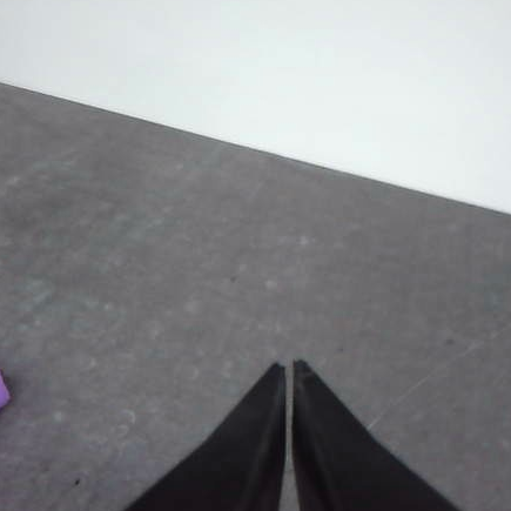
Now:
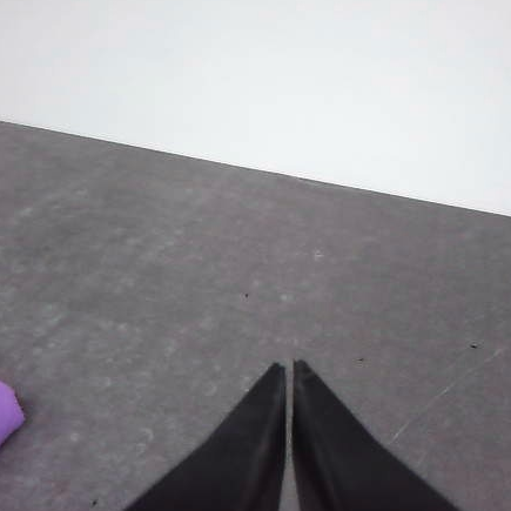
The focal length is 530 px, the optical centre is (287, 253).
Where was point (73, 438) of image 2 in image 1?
[57, 418]
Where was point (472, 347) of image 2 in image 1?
[448, 341]
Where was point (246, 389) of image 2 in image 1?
[227, 375]
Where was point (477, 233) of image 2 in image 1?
[462, 225]
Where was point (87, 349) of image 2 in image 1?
[73, 328]
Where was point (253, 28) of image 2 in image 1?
[251, 3]
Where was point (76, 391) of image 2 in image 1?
[61, 371]
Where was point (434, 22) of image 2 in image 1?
[435, 11]
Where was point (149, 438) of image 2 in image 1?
[131, 420]
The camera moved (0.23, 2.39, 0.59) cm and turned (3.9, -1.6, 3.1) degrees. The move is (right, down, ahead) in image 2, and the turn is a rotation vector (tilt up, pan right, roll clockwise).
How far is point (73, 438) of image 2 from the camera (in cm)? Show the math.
Same point in image 1: (57, 418)
Lens distortion: small
With the camera's turn undone = (57, 418) rotated by (-3.9, 1.6, -3.1) degrees = (79, 468)
Parallax in y = 468 - 438 = 30 px
Pixels from centre = 468 - 253 = 215 px
Depth = (focal length * move down - pixels from centre * move ahead) / parallax = (530 * 2.39 - 215 * 0.59) / 30 = (1266.7 - 126.85) / 30 = 1139.85 / 30 = 38.0 cm
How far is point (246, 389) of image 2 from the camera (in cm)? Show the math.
Same point in image 1: (227, 375)
Lens distortion: small
With the camera's turn undone = (227, 375) rotated by (-3.9, 1.6, -3.1) degrees = (249, 416)
Parallax in y = 416 - 389 = 27 px
Pixels from centre = 416 - 253 = 163 px
Depth = (focal length * move down - pixels from centre * move ahead) / parallax = (530 * 2.39 - 163 * 0.59) / 27 = (1266.7 - 96.17) / 27 = 1170.53 / 27 = 43.4 cm
